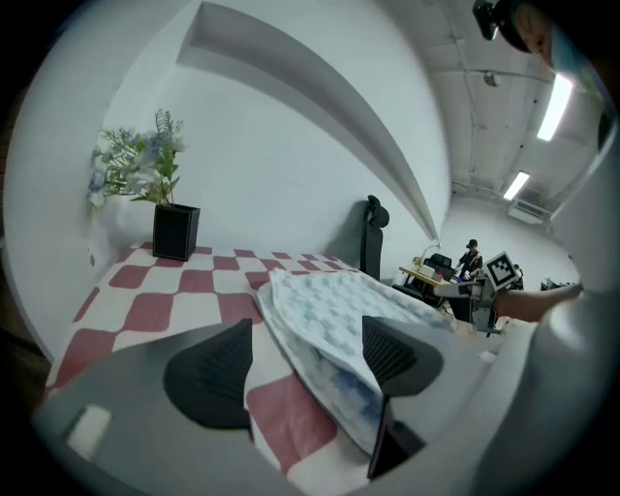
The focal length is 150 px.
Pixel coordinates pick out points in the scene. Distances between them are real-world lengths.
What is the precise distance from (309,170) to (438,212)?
291.3 centimetres

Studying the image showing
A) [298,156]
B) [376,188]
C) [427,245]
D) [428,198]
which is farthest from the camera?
[427,245]

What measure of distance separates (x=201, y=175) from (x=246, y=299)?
0.408 m

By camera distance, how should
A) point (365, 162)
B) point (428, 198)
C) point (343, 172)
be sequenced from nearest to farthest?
point (343, 172) < point (365, 162) < point (428, 198)

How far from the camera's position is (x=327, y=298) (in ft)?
0.973

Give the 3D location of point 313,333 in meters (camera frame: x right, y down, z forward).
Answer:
(0.006, 0.127, 0.194)

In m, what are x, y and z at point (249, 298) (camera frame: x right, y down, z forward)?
(-0.111, 0.096, 0.251)

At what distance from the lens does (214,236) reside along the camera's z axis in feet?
1.492

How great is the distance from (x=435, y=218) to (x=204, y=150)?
307.0cm

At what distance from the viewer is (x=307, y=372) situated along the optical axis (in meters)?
0.143

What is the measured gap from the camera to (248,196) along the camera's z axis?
48.2 cm

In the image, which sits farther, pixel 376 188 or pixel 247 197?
pixel 376 188

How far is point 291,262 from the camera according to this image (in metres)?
0.511

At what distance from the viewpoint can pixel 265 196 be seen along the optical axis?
0.521 m

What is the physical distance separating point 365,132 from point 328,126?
0.254 m

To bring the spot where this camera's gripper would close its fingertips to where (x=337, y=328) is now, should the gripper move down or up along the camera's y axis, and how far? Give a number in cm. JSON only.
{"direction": "down", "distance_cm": 7.9}

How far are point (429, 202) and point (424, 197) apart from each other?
0.349m

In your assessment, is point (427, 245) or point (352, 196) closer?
point (352, 196)

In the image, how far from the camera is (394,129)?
0.605 meters

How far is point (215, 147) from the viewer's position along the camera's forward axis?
361 mm

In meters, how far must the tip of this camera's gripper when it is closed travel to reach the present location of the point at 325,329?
0.127

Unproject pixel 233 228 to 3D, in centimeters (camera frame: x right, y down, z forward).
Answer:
(-27.1, -6.8, 48.8)

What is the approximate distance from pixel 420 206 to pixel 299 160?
1.791 m

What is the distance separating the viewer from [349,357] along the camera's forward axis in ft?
0.510

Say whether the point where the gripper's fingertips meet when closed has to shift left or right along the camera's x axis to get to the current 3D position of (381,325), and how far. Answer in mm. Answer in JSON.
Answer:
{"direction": "right", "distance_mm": 31}

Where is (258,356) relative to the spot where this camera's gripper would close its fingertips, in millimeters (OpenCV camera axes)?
(-70, 80, 39)

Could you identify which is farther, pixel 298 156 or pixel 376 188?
pixel 376 188
